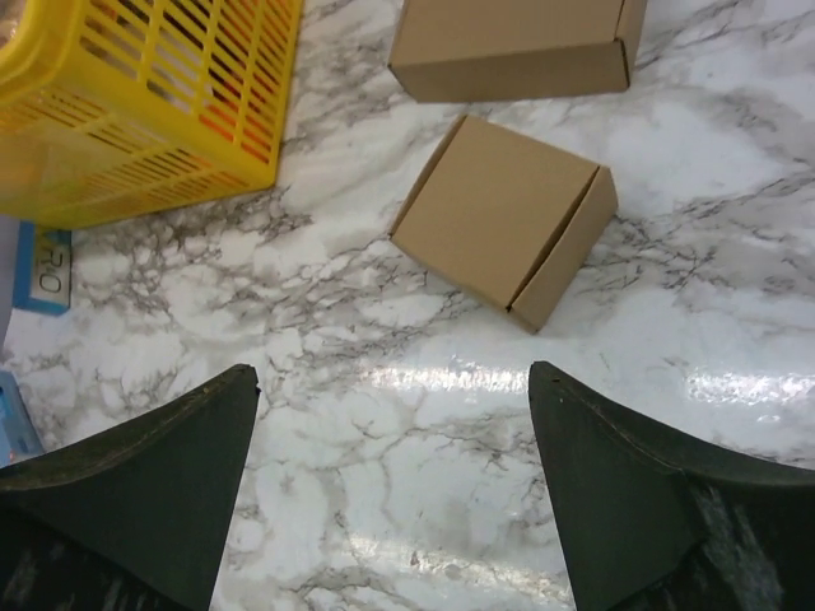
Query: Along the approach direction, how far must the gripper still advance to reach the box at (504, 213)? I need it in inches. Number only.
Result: 6.6
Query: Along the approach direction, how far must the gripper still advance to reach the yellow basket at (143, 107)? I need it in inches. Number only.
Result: 10.5
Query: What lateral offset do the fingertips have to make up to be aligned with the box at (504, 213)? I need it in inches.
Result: 2.6 to the right
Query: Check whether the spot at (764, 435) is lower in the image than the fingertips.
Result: yes
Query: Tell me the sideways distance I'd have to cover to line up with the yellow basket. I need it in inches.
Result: 7.4 to the left
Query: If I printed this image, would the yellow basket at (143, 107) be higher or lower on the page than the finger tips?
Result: higher
